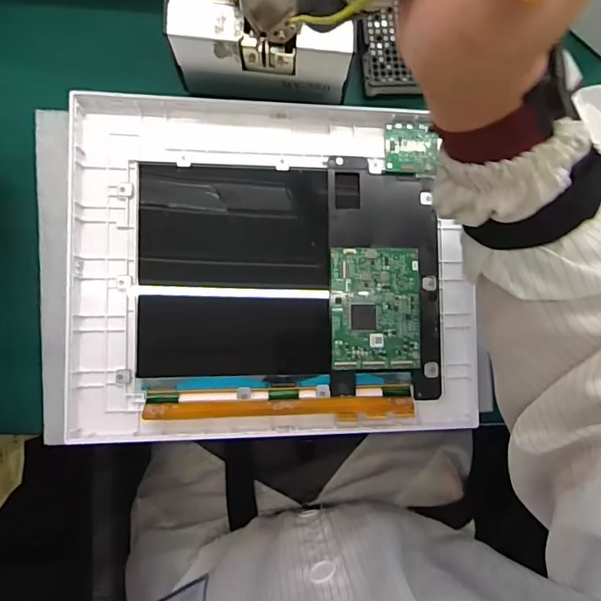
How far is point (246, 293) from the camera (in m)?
0.36
